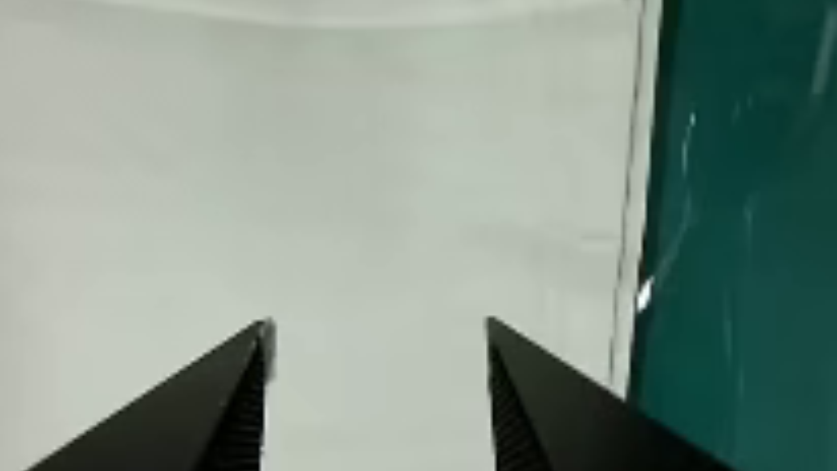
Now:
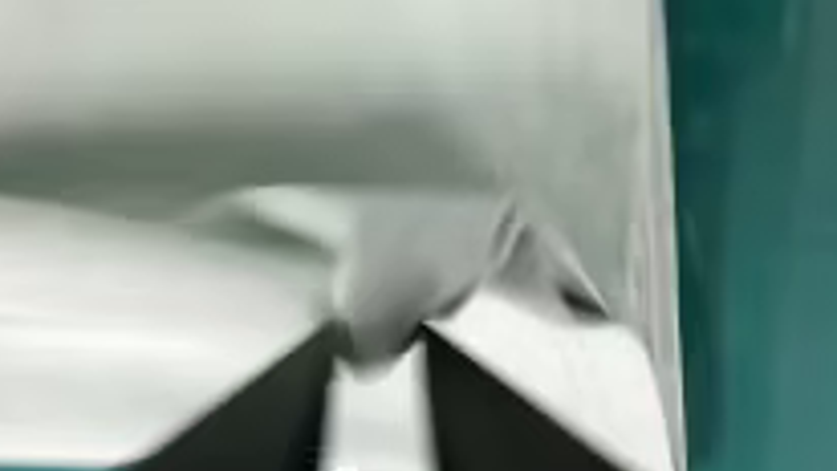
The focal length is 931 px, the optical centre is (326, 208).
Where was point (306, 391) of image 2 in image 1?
on the gripper
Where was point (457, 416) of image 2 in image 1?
on the gripper
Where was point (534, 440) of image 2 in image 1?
on the gripper
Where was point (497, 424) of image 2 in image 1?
on the gripper
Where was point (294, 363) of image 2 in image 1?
on the gripper
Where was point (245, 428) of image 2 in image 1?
on the gripper
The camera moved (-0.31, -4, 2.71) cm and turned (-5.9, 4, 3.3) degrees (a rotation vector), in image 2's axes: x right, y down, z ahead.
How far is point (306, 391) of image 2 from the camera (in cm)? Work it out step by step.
Same point in image 1: it moves with the camera, so can't triangulate
Estimated depth ≈ 13.4 cm
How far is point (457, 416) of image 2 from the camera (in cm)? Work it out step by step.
Same point in image 1: it moves with the camera, so can't triangulate
Estimated depth ≈ 14.3 cm
